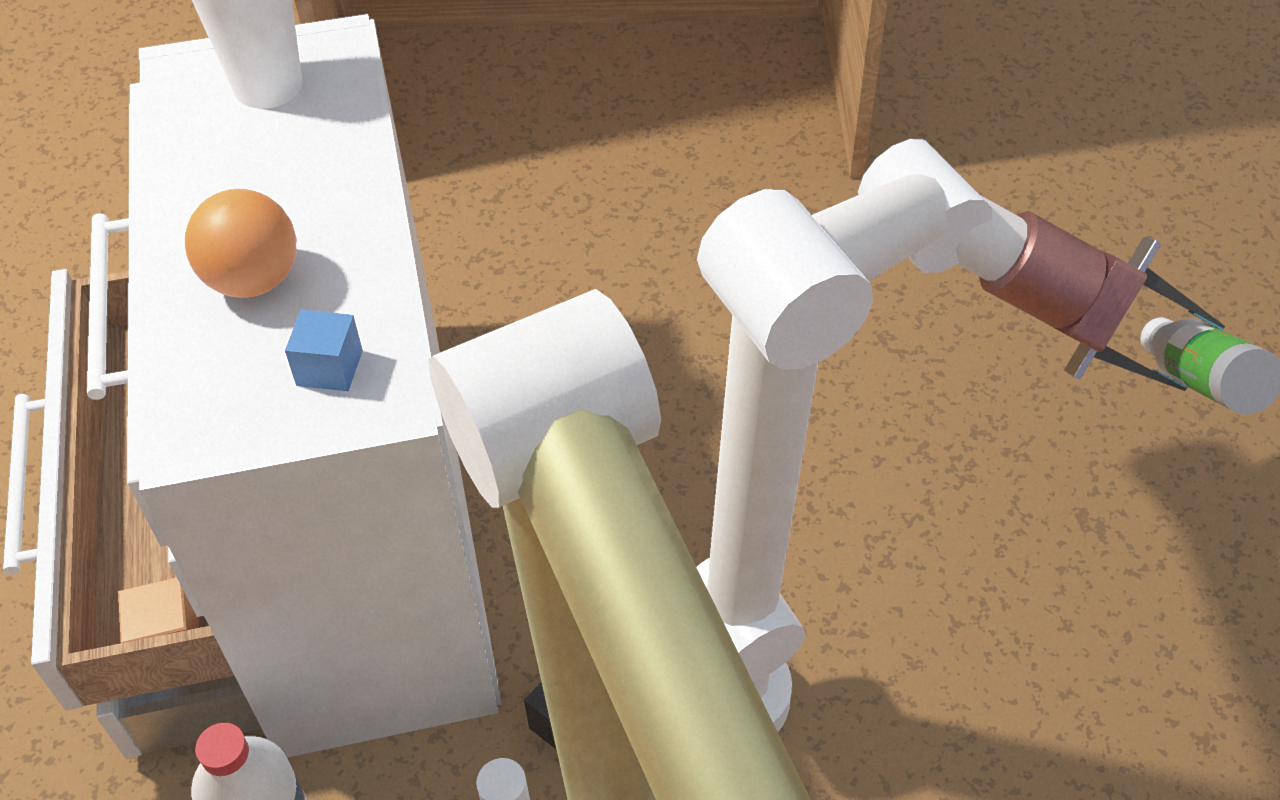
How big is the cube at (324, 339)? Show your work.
True size ~ 4.5 cm
Edge pixels: (320, 388), (327, 312)
Apparent size = sqrt((327 - 320)**2 + (388 - 312)**2) = 76 px
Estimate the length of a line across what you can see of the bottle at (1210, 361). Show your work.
True size ~ 4.7 cm
Edge pixels: (1196, 391), (1225, 332)
Apparent size = sqrt((1225 - 1196)**2 + (391 - 332)**2) = 66 px
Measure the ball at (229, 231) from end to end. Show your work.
True size ~ 6.5 cm
Edge pixels: (201, 203), (279, 281)
Apparent size = sqrt((279 - 201)**2 + (281 - 203)**2) = 110 px
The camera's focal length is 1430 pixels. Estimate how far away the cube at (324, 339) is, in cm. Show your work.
Depth = focal length * true size / apparent size = 1430 * 4.5 / 76 = 84.7 cm
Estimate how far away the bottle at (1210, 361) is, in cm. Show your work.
Depth = focal length * true size / apparent size = 1430 * 4.7 / 66 = 101.8 cm
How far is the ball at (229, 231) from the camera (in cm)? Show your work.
Depth = focal length * true size / apparent size = 1430 * 6.5 / 110 = 84.5 cm
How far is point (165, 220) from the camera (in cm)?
94.0
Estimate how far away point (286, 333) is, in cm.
87.5
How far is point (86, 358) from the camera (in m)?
1.153
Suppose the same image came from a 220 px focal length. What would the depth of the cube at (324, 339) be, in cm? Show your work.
Depth = focal length * true size / apparent size = 220 * 4.5 / 76 = 13.0 cm
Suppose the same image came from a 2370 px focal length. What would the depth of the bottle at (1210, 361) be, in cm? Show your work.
Depth = focal length * true size / apparent size = 2370 * 4.7 / 66 = 168.8 cm
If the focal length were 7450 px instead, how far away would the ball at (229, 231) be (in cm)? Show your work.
Depth = focal length * true size / apparent size = 7450 * 6.5 / 110 = 440.2 cm
